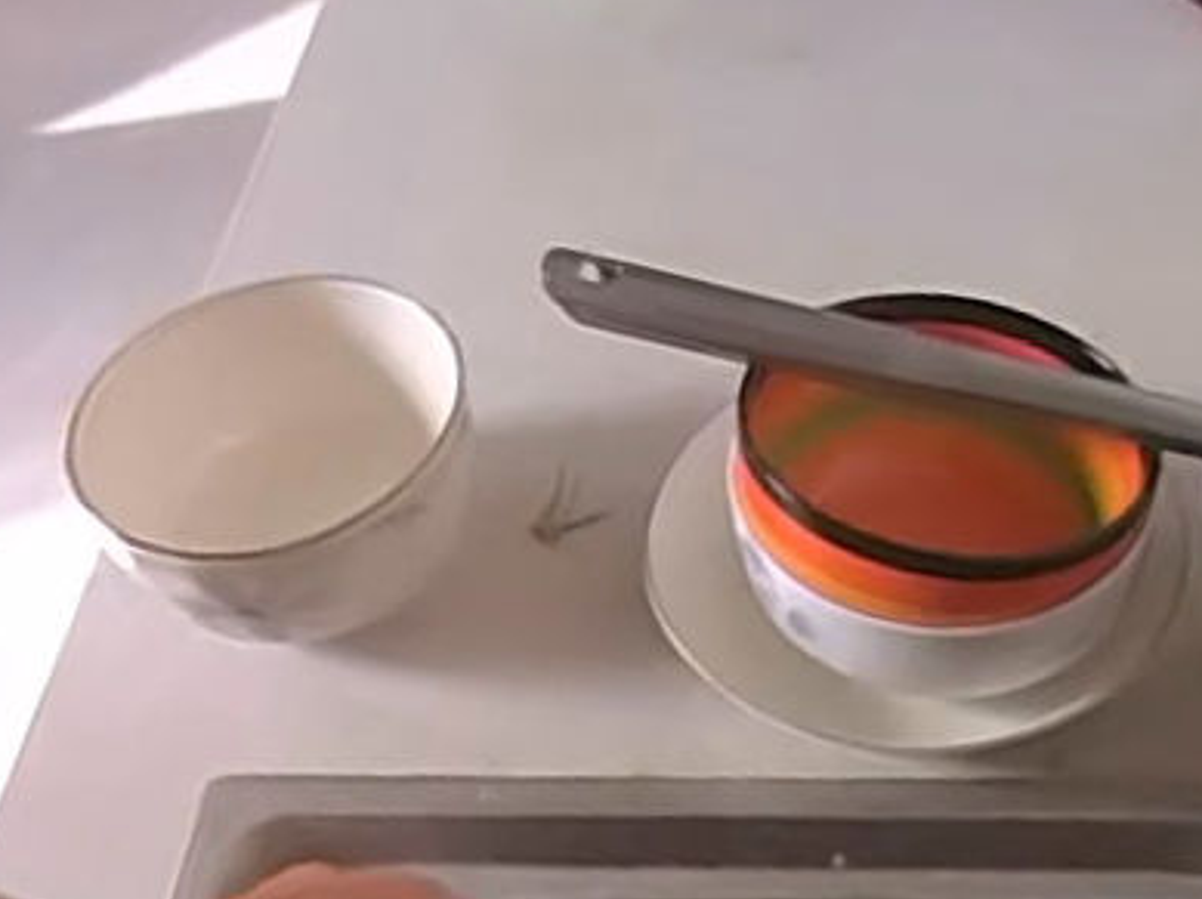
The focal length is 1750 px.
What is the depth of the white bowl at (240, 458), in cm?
59.0
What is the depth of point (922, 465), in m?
0.503
